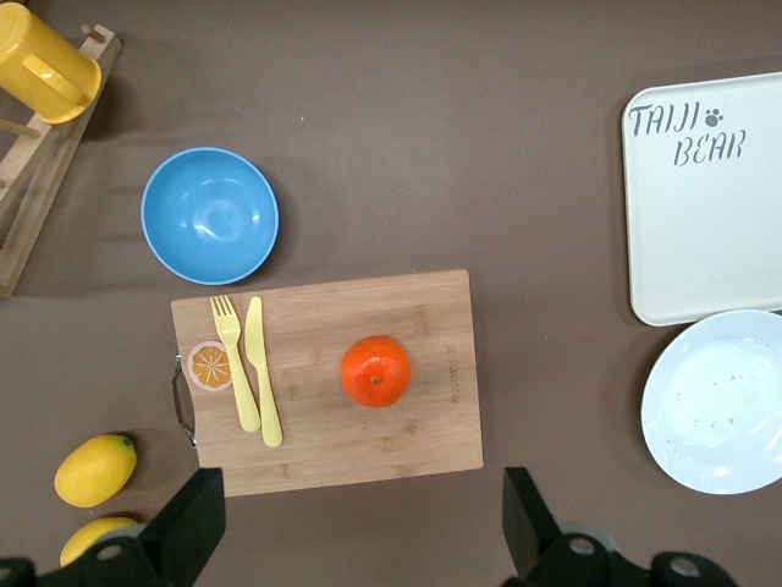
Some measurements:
Query: Could a parallel gripper set to 0.05 m close around the orange at (375, 369)? Write 1 for yes and 0 for no.
Result: 0
Query: Please tell me the depth of the orange at (375, 369) as seen from the camera. Give it in metres.
Result: About 0.476 m
